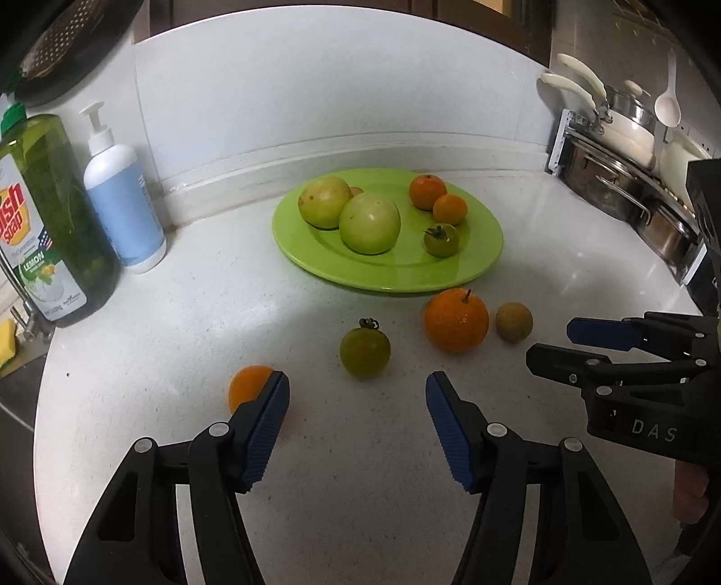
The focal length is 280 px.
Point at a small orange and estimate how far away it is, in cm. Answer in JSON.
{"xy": [456, 315], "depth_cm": 15.0}
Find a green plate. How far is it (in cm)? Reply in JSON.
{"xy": [406, 269], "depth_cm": 20.7}
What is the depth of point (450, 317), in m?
0.151
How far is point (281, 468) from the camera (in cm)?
12.3
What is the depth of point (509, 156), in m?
0.411
